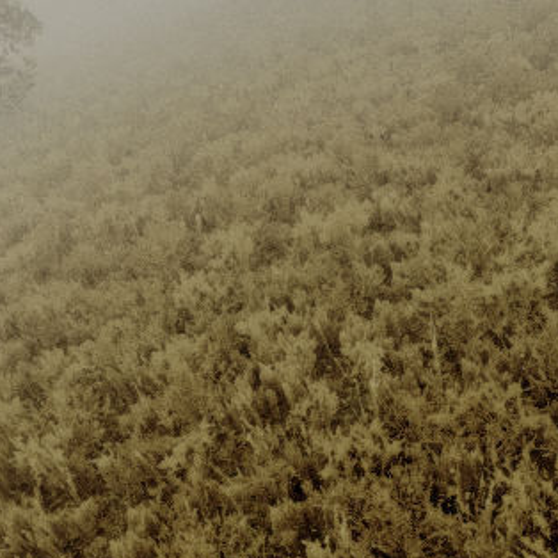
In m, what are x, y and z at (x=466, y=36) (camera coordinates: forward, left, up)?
(12.03, -3.83, 5.12)

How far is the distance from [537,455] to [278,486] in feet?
5.62

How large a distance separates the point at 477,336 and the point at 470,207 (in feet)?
7.47

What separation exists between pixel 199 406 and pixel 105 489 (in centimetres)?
99

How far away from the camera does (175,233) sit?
721cm

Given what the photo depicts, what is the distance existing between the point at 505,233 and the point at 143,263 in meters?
4.03

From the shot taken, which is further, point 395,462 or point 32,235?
point 32,235

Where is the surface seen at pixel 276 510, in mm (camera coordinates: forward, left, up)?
(3853, 51, -1471)

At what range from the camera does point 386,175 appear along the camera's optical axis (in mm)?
8199

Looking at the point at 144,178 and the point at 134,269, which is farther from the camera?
the point at 144,178

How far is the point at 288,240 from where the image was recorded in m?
7.13

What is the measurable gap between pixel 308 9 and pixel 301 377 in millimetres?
19973

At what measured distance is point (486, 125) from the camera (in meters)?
8.17

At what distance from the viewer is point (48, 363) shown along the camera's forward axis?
18.2 ft

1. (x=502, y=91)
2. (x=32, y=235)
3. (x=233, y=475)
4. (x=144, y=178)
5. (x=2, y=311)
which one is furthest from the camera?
(x=144, y=178)

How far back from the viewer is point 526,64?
9411 mm

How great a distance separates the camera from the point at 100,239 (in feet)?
26.0

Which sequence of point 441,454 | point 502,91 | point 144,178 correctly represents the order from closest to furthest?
point 441,454
point 502,91
point 144,178

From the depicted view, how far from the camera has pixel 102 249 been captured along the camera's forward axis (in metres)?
8.22

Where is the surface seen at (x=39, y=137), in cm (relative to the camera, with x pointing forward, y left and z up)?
(1350, 610, 360)

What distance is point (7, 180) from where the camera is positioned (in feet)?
39.0
